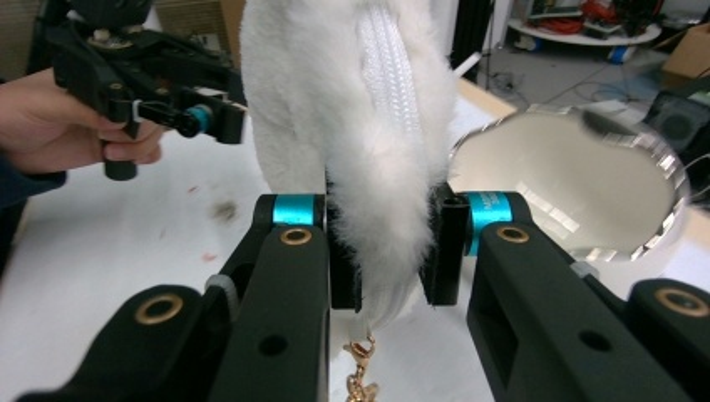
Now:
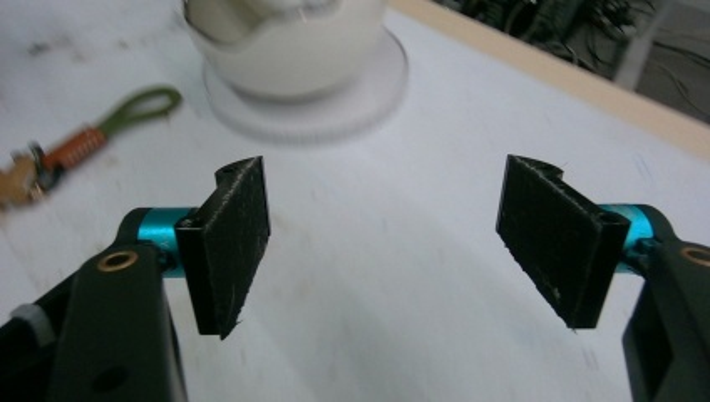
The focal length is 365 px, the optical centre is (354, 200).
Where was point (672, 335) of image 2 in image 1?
on the gripper
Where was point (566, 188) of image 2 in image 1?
on the gripper
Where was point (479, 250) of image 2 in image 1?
out of view
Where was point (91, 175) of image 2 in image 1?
hidden
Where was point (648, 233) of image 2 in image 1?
on the gripper
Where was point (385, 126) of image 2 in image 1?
hidden
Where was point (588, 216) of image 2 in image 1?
on the gripper
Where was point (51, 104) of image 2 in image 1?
hidden
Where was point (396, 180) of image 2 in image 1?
out of view
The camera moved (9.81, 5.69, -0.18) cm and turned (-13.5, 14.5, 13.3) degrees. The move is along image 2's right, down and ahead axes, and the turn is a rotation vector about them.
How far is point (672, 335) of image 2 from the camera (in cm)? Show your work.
Same point in image 1: it moves with the camera, so can't triangulate
Estimated depth: about 6.0 cm
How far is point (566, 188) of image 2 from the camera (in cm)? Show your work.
Same point in image 1: it moves with the camera, so can't triangulate
Estimated depth: about 8.8 cm
